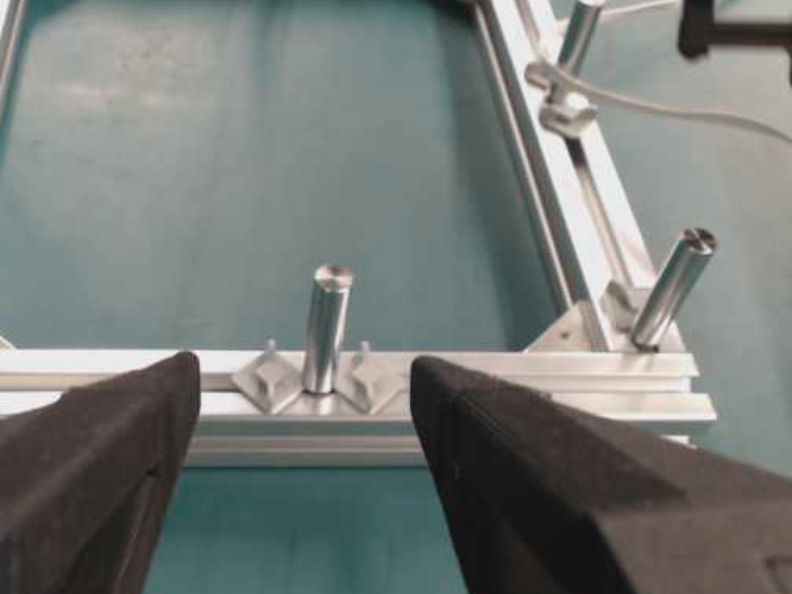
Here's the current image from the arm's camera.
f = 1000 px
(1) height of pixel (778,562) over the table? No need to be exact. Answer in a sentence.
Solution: Its height is 25 cm.
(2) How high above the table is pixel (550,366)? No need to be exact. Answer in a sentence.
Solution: Its height is 3 cm.
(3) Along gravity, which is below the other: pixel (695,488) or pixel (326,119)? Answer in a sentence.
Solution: Pixel (326,119) is lower.
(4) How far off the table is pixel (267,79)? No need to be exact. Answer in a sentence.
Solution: It's 0 cm up.
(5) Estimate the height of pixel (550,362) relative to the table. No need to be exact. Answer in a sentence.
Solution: It's 3 cm up.
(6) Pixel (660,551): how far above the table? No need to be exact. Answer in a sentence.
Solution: Its height is 24 cm.
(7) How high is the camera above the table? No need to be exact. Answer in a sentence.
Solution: The camera is at 30 cm.
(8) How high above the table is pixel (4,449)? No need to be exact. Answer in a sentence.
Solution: It's 23 cm up.
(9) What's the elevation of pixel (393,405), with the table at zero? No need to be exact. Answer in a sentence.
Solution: It's 3 cm up.
